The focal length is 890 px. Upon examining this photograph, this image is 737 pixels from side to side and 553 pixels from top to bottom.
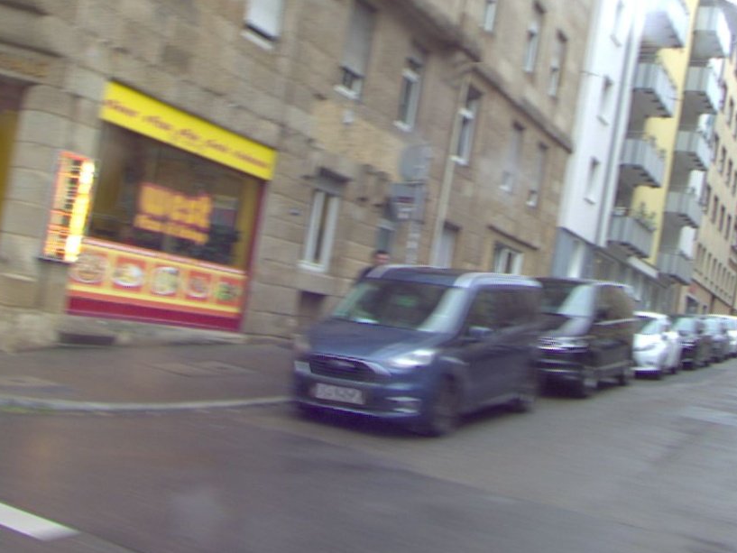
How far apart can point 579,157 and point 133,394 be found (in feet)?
70.1

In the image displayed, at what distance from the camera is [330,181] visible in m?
16.7

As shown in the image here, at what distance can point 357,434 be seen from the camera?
30.1 feet

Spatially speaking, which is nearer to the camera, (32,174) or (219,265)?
(32,174)

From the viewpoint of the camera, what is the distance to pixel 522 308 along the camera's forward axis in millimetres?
11969

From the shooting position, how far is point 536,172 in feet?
86.0

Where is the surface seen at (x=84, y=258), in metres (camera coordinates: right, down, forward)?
(-3.79, -0.23, 11.76)

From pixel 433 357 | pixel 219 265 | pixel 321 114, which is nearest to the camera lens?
pixel 433 357

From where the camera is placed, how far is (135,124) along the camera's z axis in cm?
1204

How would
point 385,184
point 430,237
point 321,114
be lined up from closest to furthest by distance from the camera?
point 321,114
point 385,184
point 430,237

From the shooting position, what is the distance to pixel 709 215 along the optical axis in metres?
50.3

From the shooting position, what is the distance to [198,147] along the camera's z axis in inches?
517

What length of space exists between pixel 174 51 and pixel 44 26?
2.25m

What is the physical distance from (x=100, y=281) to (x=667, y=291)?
35781 millimetres

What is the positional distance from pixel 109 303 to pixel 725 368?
20561mm

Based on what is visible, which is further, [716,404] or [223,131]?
[716,404]

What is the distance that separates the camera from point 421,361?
9335mm

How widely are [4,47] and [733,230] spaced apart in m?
55.9

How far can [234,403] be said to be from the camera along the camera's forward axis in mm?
9927

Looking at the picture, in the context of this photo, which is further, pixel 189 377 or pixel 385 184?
pixel 385 184

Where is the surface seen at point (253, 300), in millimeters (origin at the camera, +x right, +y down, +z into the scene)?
(-1915, 395, 14734)

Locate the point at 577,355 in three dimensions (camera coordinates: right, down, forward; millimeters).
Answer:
(3308, 1210, 14214)

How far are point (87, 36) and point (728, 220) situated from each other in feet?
171
